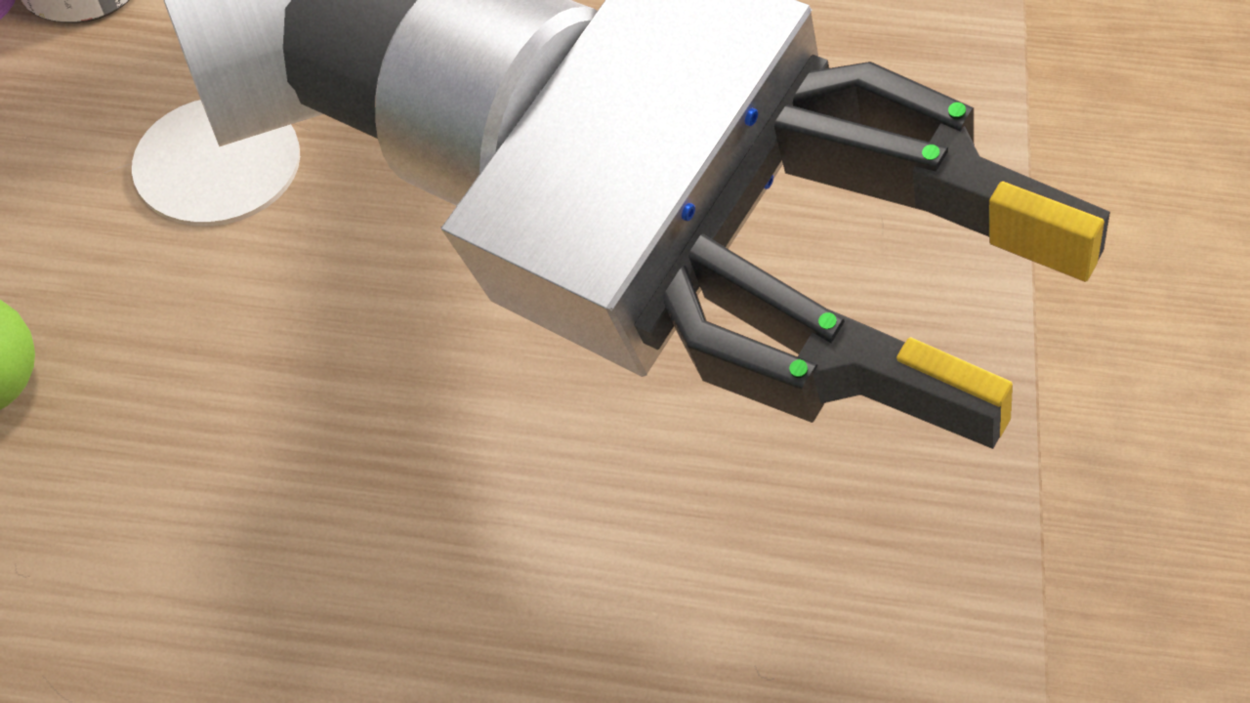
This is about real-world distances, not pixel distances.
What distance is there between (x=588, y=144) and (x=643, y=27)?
4.2 centimetres

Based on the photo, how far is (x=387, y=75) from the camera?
394 mm

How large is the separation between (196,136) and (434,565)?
0.296 meters

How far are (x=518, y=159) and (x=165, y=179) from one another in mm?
411

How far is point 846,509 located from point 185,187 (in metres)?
0.390

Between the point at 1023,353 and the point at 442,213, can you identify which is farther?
the point at 442,213

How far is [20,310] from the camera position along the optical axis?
681 mm

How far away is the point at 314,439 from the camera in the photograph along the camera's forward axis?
0.643 metres

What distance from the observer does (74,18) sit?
78.4 centimetres

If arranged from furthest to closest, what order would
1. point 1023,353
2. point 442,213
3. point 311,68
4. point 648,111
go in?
1. point 442,213
2. point 1023,353
3. point 311,68
4. point 648,111

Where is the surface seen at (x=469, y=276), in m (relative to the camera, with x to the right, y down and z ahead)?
(-0.081, -0.039, 0.696)

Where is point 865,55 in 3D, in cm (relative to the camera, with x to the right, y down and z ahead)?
(14.2, -17.5, 78.6)

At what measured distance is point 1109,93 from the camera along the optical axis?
177.9cm

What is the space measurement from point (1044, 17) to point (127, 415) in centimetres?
154.4

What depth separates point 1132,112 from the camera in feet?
5.774

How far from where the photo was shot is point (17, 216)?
71.4 cm

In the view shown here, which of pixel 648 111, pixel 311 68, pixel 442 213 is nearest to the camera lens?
pixel 648 111

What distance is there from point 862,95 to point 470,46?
0.371ft

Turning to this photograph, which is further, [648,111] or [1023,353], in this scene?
[1023,353]

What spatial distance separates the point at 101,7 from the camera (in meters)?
0.785

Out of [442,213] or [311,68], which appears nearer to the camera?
[311,68]

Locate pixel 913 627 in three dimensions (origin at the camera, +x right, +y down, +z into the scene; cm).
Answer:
(12.9, 12.3, 59.5)

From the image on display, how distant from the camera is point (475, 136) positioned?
0.381m
